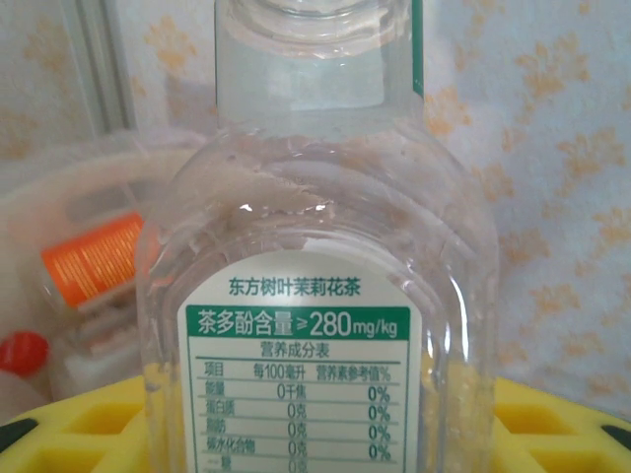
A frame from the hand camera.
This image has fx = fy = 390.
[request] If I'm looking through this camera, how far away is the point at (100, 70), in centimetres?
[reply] 40.7 cm.
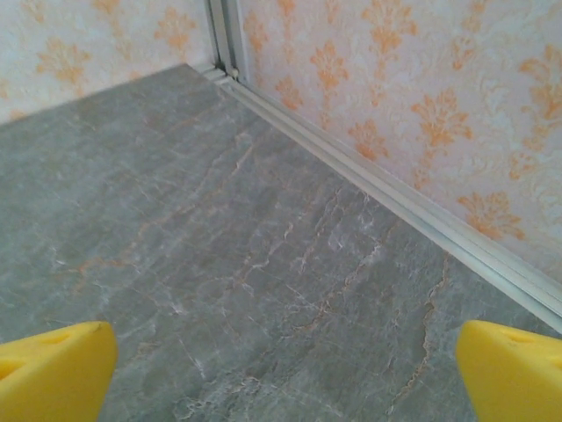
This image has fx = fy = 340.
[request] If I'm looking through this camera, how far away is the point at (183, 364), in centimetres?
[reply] 19.3 cm.
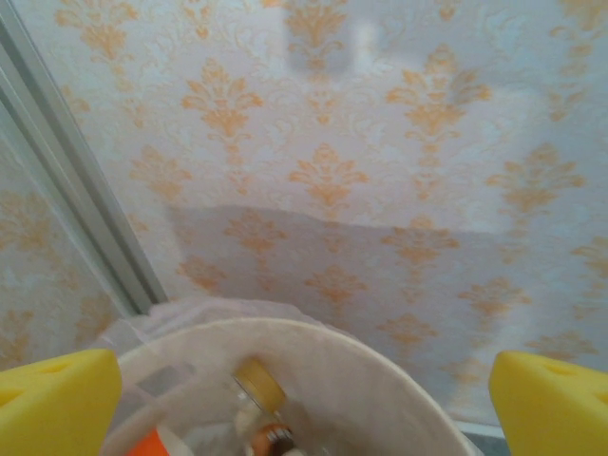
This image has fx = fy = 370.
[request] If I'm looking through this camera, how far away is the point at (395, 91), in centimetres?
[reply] 23.3 cm.
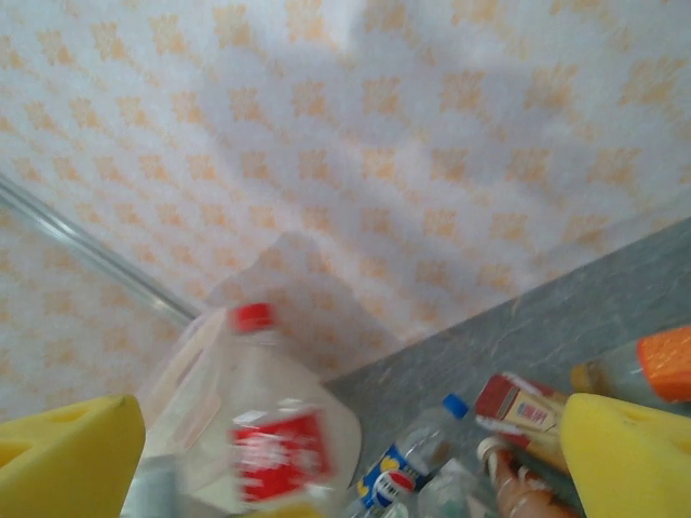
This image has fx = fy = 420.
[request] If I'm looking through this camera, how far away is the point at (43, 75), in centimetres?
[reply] 62.6 cm.
